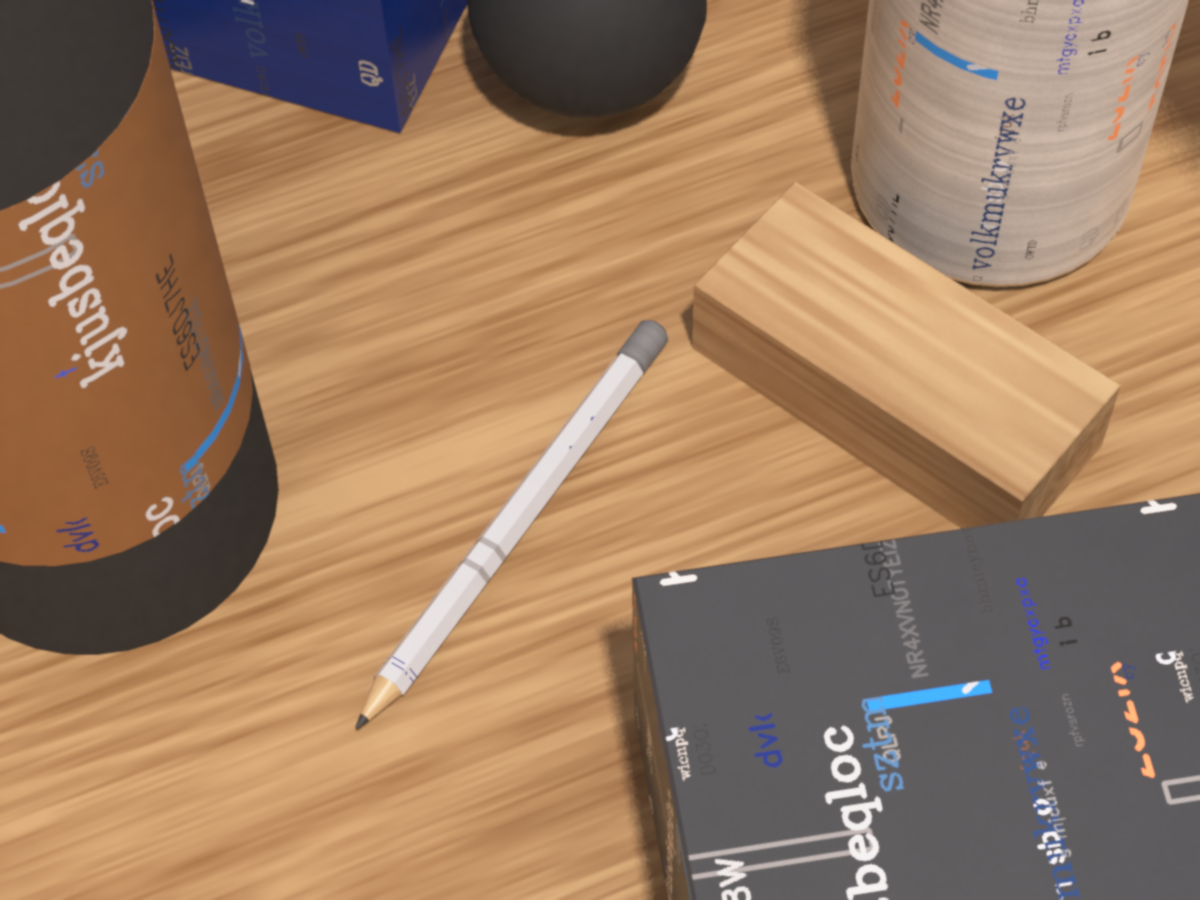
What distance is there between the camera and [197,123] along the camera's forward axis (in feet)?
1.883

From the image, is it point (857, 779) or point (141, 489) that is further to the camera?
point (141, 489)

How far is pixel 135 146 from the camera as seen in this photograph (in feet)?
1.279

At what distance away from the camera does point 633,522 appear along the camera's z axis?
0.514 meters

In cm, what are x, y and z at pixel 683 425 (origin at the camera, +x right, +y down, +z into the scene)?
(1.9, -0.5, 52.6)

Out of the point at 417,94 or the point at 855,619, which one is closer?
the point at 855,619

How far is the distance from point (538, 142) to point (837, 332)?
10.2cm

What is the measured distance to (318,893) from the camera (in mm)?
471

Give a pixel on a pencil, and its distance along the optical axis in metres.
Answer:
(513, 519), 0.507 metres

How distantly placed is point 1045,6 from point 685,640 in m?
0.143

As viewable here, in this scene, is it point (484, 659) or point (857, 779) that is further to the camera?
point (484, 659)

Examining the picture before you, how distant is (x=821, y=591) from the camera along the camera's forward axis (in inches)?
17.10

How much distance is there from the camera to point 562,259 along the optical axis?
551 mm

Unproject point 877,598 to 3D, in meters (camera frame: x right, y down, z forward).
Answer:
(0.051, 0.027, 0.433)

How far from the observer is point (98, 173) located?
0.383 meters

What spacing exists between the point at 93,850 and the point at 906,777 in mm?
170

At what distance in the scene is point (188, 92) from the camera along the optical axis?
57.9 centimetres

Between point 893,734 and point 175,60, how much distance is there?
26.6 centimetres
